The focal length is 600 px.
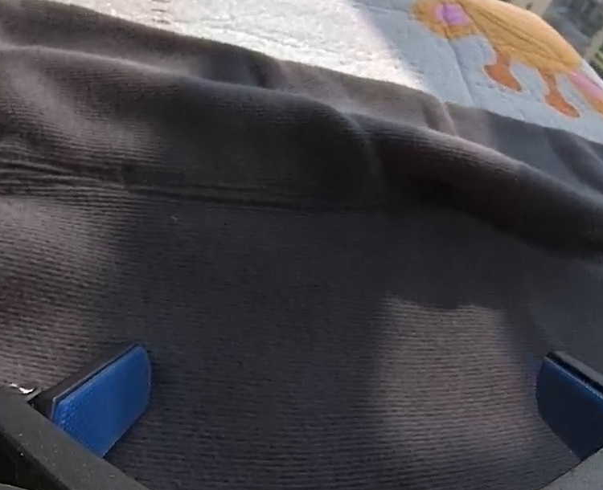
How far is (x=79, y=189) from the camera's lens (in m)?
0.179

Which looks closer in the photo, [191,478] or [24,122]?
[191,478]

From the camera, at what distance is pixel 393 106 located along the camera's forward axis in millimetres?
276

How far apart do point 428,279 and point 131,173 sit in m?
0.108

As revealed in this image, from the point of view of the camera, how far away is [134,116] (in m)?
0.197

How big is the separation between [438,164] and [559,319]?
0.077 m

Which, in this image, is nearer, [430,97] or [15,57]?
[15,57]

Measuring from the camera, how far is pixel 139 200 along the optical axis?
186mm

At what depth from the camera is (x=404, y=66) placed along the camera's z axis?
0.329m

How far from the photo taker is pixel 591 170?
0.306 meters

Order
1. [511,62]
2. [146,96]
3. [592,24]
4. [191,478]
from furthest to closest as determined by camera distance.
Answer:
[592,24] > [511,62] > [146,96] > [191,478]

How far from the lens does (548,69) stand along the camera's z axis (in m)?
0.412

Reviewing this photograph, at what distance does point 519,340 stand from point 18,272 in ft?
0.548

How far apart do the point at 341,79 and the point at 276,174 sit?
0.295 ft

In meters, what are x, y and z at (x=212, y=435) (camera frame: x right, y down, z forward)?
(-0.023, 0.049, 0.150)

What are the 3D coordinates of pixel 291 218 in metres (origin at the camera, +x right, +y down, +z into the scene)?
(-0.003, -0.009, 0.203)

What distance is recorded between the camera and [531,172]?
0.783 ft

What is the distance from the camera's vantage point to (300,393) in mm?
167

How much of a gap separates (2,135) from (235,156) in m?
0.079

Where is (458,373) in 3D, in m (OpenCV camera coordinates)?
(0.050, 0.042, 0.189)

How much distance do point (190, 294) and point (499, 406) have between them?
0.340 feet

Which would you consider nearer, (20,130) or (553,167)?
(20,130)

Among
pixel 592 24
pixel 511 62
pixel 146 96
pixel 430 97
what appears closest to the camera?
pixel 146 96
